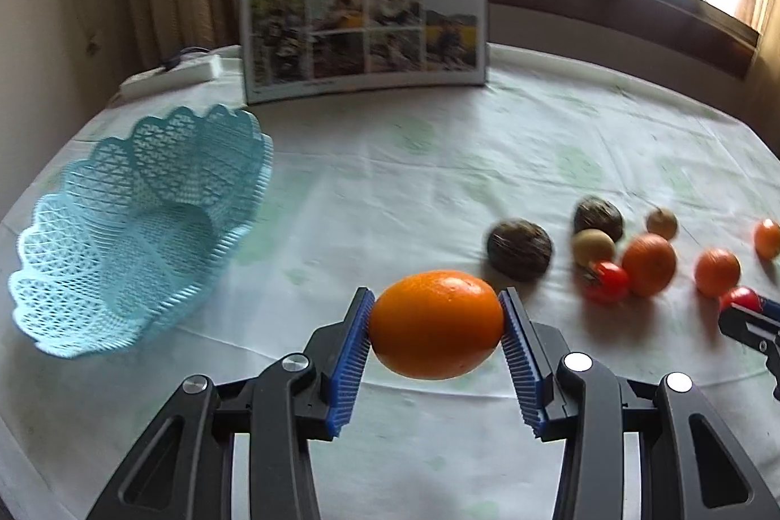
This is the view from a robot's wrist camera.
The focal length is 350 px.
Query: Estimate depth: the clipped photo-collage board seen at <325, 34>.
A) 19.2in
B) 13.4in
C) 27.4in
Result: B) 13.4in
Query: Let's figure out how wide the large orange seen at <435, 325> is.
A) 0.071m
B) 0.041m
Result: B) 0.041m
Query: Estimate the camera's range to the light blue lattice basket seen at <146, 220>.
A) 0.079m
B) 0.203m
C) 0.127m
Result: B) 0.203m
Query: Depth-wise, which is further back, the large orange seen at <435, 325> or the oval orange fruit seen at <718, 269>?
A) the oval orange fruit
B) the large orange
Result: A) the oval orange fruit
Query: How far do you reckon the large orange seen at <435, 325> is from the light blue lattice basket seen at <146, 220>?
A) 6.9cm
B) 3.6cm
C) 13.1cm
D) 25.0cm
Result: D) 25.0cm
